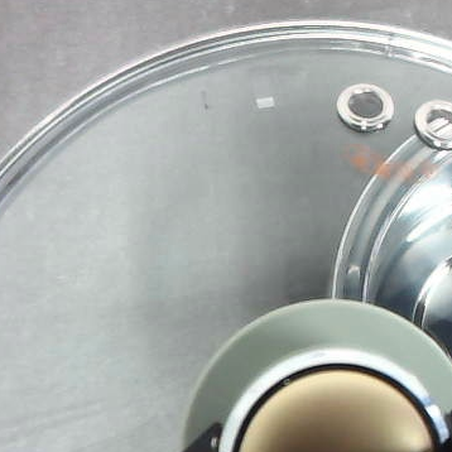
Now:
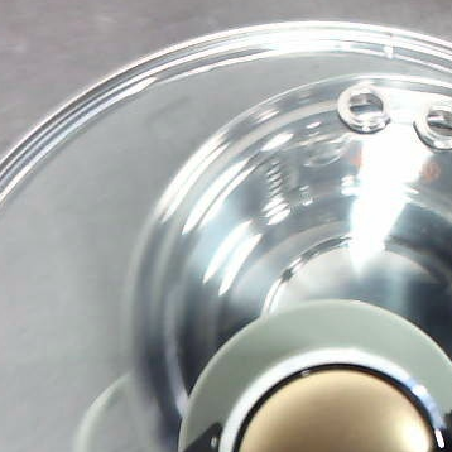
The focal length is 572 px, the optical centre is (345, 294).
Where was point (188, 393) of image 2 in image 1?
hidden
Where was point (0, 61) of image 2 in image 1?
[210, 17]
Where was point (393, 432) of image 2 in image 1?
moved
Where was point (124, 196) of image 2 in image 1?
[296, 162]
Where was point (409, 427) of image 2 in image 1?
moved
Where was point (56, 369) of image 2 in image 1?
[208, 306]
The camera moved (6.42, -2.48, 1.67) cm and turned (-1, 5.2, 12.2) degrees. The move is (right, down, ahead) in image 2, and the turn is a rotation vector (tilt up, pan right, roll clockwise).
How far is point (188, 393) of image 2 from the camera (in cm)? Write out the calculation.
Match in image 1: hidden, so can't triangulate
Estimated depth ≈ 27.4 cm
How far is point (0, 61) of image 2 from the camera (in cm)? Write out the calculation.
Match in image 1: (210, 17)
Lens distortion: small
With the camera's turn undone = (210, 17) rotated by (1, -5.2, -12.2) degrees = (93, 38)
Parallax in x = 93 − 0 = 93 px
Pixels from centre = 93 − 345 = -252 px
Depth = (focal length × move right − pixels from centre × move ahead) ÷ parallax = (572 × 6.42 − (-252) × 1.67) ÷ 93 = (3672.24 − (-420.84)) ÷ 93 = 4093.08 ÷ 93 = 44.0 cm
